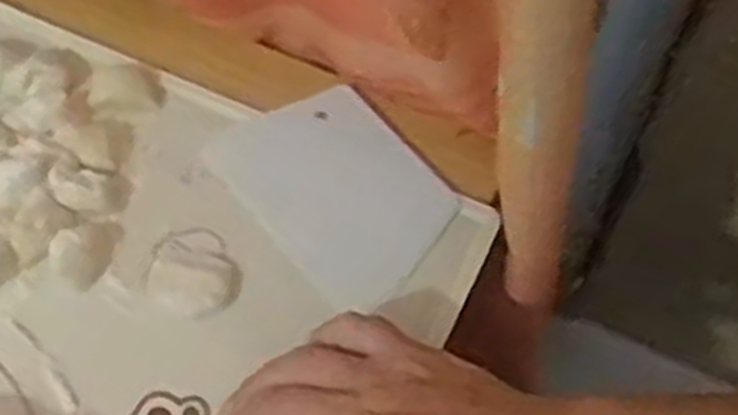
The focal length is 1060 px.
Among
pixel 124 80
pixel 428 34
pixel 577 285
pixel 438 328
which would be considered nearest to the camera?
pixel 428 34

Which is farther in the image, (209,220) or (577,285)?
(577,285)

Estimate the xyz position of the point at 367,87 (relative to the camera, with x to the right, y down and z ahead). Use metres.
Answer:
(-0.001, -0.062, 0.544)

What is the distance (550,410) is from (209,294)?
0.161m

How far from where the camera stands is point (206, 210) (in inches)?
20.04

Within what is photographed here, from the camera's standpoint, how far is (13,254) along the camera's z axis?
484 mm

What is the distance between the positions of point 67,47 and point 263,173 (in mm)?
135

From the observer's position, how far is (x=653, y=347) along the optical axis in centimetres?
104.3

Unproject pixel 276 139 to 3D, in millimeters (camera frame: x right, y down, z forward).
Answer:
(-47, -34, 528)

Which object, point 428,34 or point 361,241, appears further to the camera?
point 361,241

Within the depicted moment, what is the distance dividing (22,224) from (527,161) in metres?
0.232

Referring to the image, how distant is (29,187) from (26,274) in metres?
0.041

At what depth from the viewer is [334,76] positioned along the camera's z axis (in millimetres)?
548

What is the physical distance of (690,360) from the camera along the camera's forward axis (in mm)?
1040

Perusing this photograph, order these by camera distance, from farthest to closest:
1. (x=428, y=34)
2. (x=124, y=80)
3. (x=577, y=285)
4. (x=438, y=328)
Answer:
(x=577, y=285) > (x=124, y=80) > (x=438, y=328) > (x=428, y=34)

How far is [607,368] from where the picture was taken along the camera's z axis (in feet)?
3.481

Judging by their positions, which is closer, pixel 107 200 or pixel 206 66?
pixel 107 200

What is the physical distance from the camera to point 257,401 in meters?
0.419

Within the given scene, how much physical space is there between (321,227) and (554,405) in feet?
0.478

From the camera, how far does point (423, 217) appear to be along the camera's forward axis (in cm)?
50.5

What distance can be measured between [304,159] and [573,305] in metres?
0.565

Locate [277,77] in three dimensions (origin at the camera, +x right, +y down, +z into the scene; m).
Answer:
(-0.049, -0.069, 0.561)

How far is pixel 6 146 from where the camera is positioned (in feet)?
1.691
